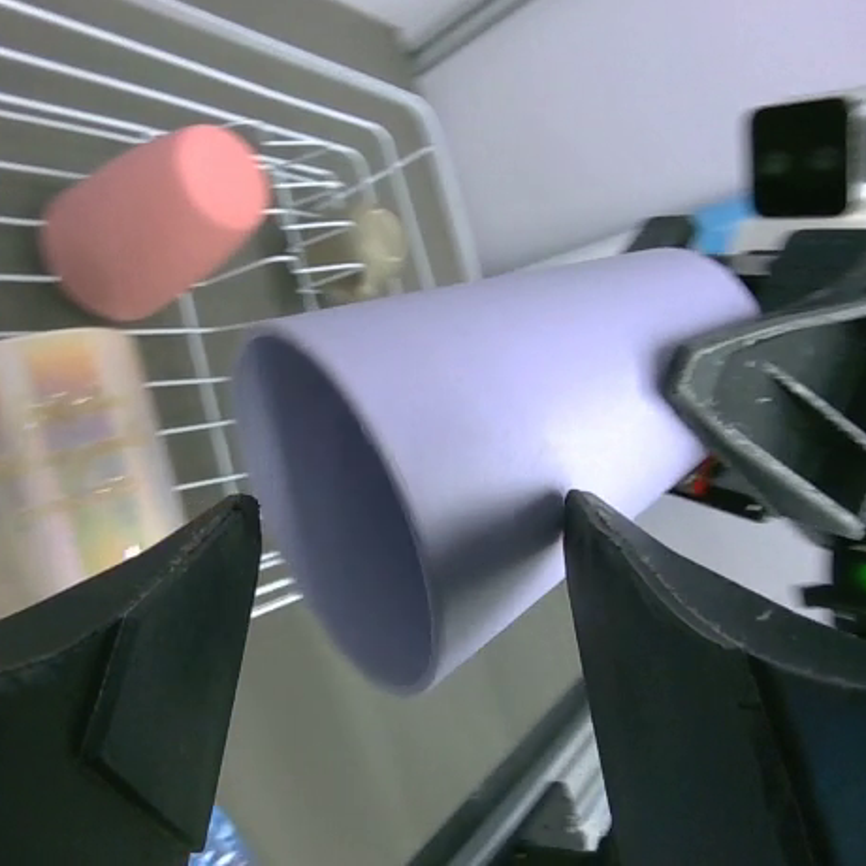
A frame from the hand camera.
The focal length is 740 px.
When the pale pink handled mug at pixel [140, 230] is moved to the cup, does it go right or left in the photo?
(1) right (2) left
(1)
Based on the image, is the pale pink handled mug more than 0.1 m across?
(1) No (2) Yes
(1)
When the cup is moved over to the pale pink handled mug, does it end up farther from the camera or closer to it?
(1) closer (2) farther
(2)
